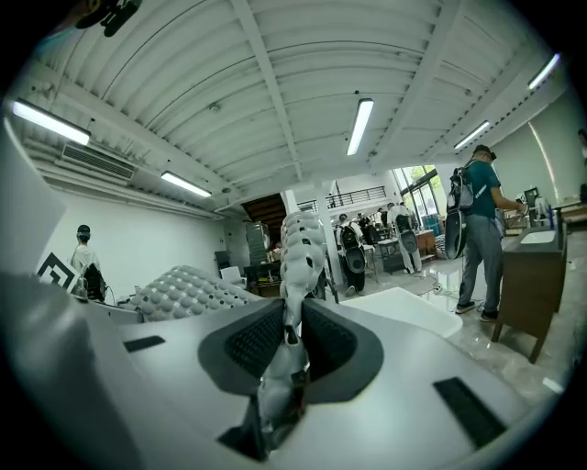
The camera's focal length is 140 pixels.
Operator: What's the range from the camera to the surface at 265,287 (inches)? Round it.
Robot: approx. 132 in
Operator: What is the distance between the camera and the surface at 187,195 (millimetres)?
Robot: approx. 2871 mm
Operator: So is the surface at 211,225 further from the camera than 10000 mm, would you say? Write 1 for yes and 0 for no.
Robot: 0
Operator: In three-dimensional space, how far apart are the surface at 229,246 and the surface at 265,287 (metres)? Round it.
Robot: approx. 2.24 m
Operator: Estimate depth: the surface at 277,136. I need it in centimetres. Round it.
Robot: approx. 193 cm
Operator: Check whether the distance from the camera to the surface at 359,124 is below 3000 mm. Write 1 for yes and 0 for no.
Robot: 1
